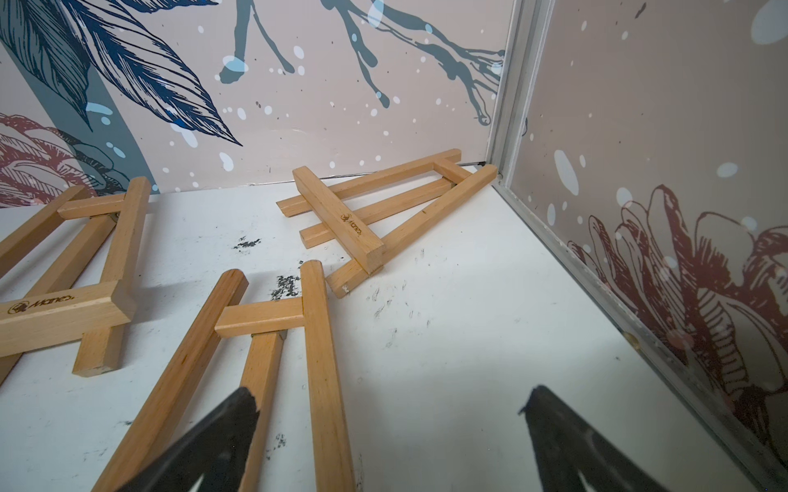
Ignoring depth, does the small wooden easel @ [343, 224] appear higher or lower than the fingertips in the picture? Higher
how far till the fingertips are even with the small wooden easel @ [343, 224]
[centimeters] 17.8 centimeters
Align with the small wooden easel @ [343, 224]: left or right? Left
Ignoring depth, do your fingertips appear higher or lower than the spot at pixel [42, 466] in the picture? Higher
